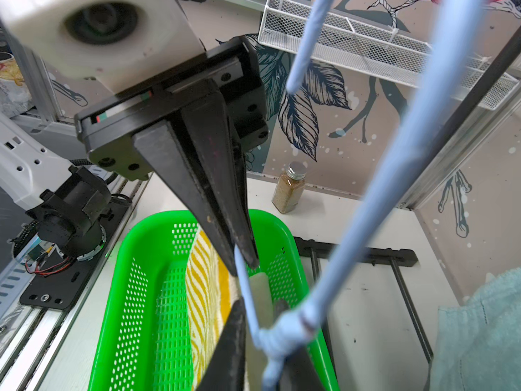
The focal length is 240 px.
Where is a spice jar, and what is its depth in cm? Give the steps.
Location: (287, 188)
Endpoints: (277, 182), (303, 190)
Span in pixels = √((303 - 277)² + (190 - 182)²) = 27 px
Real span ≈ 6.1 cm
Distance = focal length · real span / span in pixels = 240 · 6.1 / 27 = 54.2 cm
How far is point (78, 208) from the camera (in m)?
0.328
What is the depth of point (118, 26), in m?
0.063
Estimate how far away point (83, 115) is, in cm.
12.4
